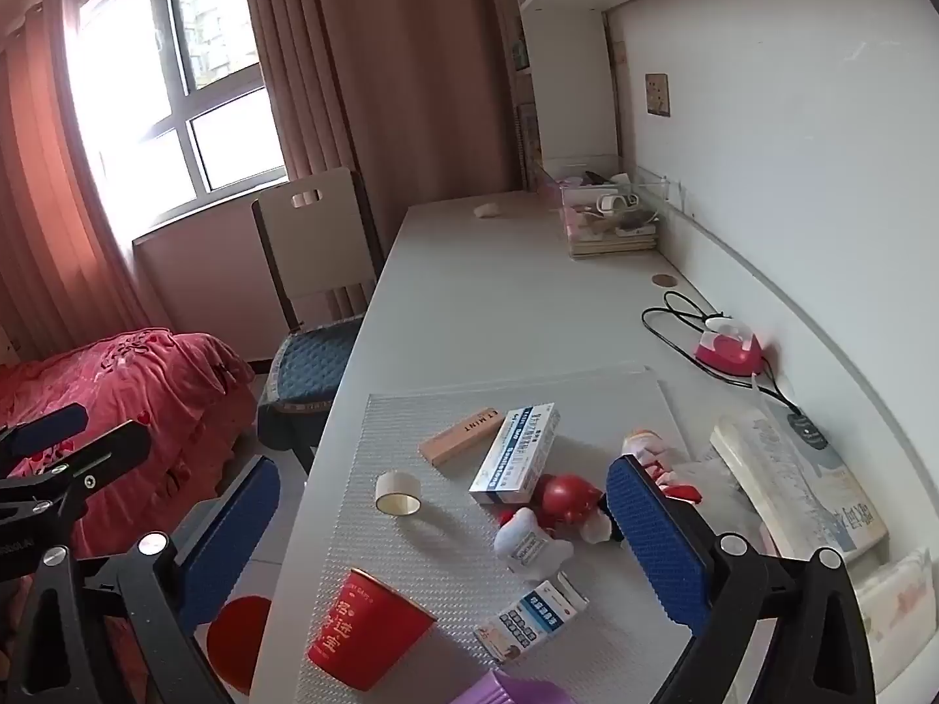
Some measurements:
The horizontal direction the red paper cup must move in the image to reach the small pill box seen at (531, 620) is right.
the red paper cup is the destination; in depth from the camera, the tape roll goes closer
The white-and-blue box seen at (515, 457) is offset from the tape roll seen at (398, 493), in the camera's directions, by 0.10 meters to the right, 0.03 meters up and 0.02 meters forward.
The small pill box seen at (531, 620) is the target; the vertical direction the tape roll needs to travel in the image is down.
Compared with the tape roll, the small pill box seen at (531, 620) is, in distance from the camera, closer.
